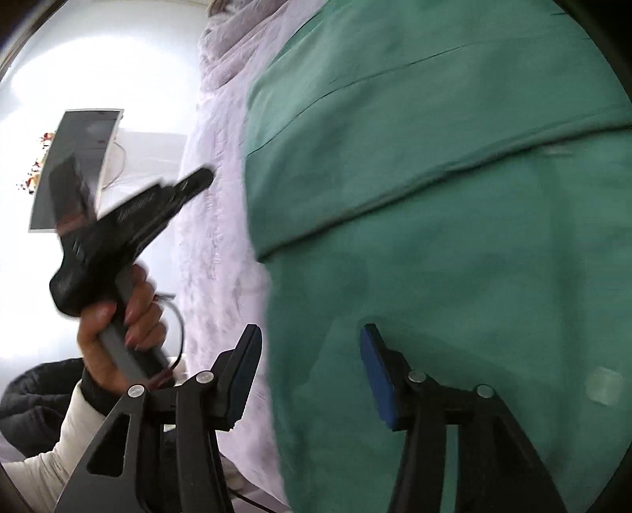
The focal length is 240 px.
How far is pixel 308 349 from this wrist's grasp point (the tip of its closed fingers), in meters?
0.03

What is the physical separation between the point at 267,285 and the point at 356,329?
0.304 ft

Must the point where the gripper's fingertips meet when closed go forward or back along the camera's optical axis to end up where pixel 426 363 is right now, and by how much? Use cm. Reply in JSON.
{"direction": "back", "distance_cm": 3.7}

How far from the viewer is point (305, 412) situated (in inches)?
5.91

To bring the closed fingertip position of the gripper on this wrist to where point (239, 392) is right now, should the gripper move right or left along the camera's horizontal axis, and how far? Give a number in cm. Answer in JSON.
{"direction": "left", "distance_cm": 2.7}

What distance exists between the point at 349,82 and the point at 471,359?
15.4 cm

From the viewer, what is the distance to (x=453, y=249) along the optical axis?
0.270 feet

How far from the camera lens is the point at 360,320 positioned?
0.12 m

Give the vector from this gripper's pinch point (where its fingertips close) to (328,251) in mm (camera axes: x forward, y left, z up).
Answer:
(8, -9, 47)

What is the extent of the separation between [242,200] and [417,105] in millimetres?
179

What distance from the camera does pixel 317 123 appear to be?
131 mm

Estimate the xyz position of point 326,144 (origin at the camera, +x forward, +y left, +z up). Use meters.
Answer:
(0.130, -0.010, 0.074)

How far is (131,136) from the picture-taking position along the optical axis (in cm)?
86.7

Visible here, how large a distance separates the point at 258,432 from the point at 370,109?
0.30 metres

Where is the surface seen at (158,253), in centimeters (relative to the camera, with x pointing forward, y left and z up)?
(98.9, 71.5, 7.9)

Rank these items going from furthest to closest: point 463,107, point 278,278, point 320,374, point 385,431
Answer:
point 278,278, point 320,374, point 385,431, point 463,107

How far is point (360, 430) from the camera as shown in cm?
11.5

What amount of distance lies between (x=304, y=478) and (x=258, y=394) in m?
0.10

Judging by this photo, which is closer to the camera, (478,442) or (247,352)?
(478,442)

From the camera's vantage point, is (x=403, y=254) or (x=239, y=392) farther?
(x=403, y=254)

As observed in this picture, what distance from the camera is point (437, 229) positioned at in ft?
0.29

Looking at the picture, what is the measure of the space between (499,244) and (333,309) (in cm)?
9.3

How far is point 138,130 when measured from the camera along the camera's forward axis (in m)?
0.88

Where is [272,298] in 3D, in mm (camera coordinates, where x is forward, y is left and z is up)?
(181, 28, -21)

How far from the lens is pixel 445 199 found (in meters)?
0.08

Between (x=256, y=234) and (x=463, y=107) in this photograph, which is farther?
(x=256, y=234)

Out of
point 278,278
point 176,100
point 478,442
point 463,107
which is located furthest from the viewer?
point 176,100
